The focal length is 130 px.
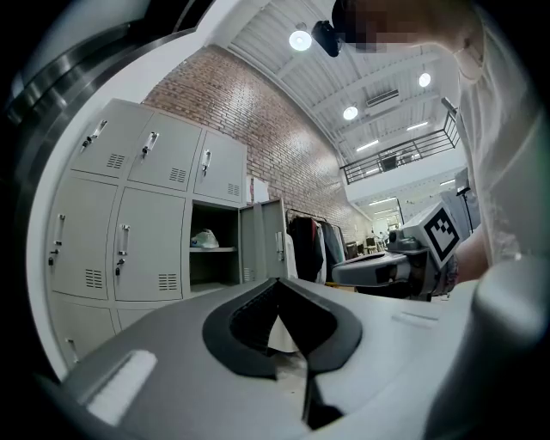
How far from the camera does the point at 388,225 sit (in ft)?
15.395

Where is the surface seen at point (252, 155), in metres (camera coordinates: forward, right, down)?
(1.449, -0.279, -0.762)

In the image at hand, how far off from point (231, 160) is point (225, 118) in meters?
1.056

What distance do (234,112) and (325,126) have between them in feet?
14.751

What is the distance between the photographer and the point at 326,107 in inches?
143.19

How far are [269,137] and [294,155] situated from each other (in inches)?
24.34

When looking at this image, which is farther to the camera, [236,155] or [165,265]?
[236,155]

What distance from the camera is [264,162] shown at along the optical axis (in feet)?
5.172

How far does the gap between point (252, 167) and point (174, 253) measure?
1.233 metres

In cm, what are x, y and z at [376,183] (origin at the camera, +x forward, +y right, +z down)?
(372.8, 348.8, -121.3)

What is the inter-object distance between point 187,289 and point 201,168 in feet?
1.829

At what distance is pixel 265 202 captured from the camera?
2.075 ft

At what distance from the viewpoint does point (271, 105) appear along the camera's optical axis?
2.147 meters

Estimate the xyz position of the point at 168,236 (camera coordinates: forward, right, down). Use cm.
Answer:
(42.1, -42.1, 7.1)

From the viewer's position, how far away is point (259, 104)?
1829mm

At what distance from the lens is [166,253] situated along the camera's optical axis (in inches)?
15.85

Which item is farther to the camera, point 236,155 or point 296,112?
point 296,112

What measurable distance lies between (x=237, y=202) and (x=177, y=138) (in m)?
0.468

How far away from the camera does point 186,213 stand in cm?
49.3

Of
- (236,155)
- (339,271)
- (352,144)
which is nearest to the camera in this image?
(339,271)

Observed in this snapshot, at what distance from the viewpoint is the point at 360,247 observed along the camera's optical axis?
229.6 centimetres

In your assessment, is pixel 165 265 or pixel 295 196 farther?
pixel 295 196

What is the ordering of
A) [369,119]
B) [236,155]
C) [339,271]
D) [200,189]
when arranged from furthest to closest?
[369,119]
[236,155]
[200,189]
[339,271]
